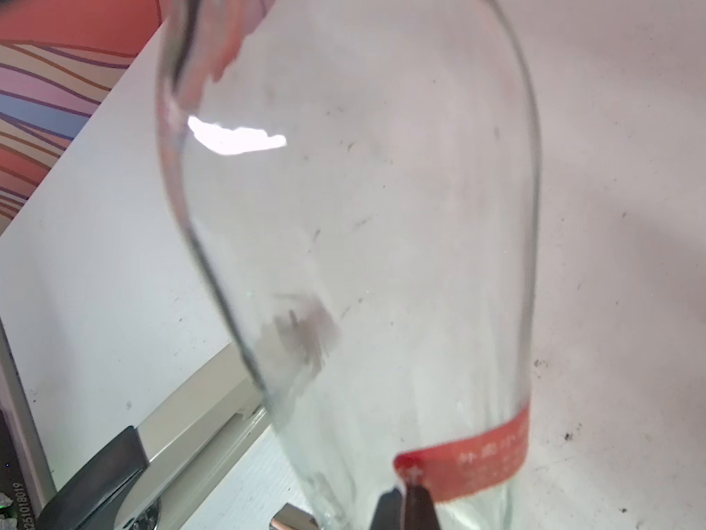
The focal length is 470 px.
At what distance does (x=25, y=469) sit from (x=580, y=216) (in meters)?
0.407

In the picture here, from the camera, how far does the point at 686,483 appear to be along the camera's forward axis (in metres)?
0.168

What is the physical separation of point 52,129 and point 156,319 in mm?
301

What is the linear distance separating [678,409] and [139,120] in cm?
46.8

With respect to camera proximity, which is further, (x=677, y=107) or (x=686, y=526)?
(x=677, y=107)

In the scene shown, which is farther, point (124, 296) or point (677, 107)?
point (124, 296)

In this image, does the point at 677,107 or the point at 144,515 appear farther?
the point at 144,515

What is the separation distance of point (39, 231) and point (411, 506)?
1.641 ft

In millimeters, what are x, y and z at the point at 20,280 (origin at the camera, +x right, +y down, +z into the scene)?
(-298, 12, 466)

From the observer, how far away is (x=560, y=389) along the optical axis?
0.659 ft

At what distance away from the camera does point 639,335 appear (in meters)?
0.191

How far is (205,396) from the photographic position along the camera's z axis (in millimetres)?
251

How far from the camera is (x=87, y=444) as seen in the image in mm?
348

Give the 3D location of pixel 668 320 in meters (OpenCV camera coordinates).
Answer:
(0.137, 0.022, 0.187)

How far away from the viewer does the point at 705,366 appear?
6.89 inches

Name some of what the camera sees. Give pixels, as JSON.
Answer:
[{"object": "bottle", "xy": [342, 229]}]

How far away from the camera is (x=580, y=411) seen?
19.4 centimetres

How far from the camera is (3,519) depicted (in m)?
0.337
